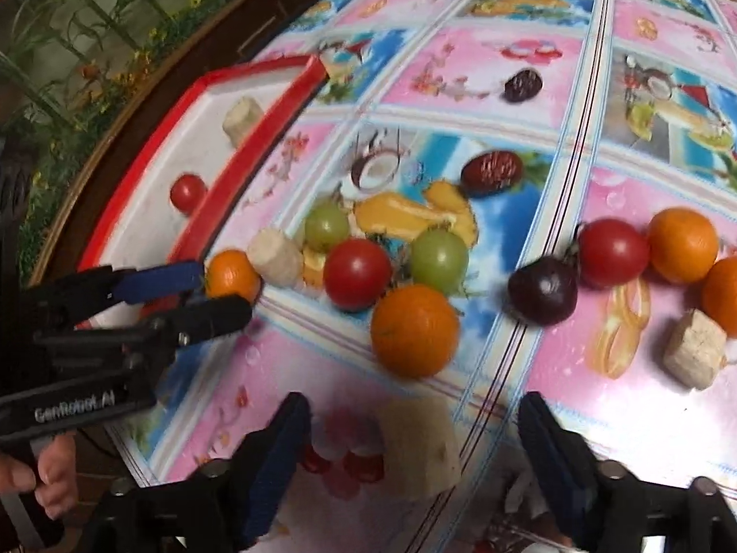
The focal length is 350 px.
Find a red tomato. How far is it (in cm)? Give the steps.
Location: (357, 270)
Edges: (330, 299), (382, 247)
Size in pixels = √((382 − 330)² + (299 − 247)²) = 74 px
Physical size ≈ 3.1 cm
Distance from the camera = focal length × physical size ÷ size in pixels = 350 × 3.1 ÷ 74 = 14.7 cm
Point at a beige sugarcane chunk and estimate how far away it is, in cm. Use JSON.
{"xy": [417, 428], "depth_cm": 12.6}
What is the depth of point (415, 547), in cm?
12.1
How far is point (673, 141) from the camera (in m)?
0.147
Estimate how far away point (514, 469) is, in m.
0.124
